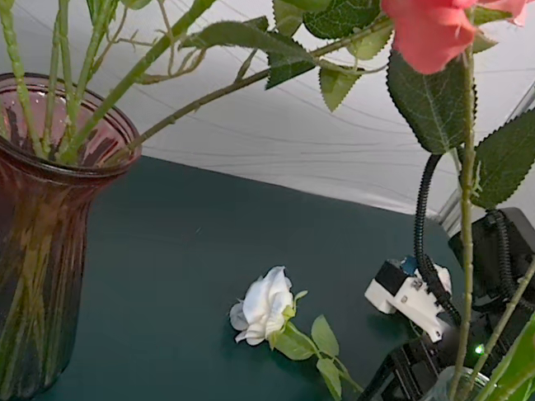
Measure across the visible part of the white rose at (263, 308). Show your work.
True size ≈ 7.0 cm
Edges: (237, 329), (290, 288)
Apparent size = √((290 − 237)² + (329 − 288)²) = 67 px
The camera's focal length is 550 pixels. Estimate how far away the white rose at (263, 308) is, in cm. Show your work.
Depth = focal length × true size / apparent size = 550 × 7.0 / 67 = 57.5 cm
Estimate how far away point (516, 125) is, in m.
0.278
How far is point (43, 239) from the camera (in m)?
0.359
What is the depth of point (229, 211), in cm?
74.6
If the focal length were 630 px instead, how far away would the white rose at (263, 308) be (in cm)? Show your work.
Depth = focal length × true size / apparent size = 630 × 7.0 / 67 = 65.8 cm
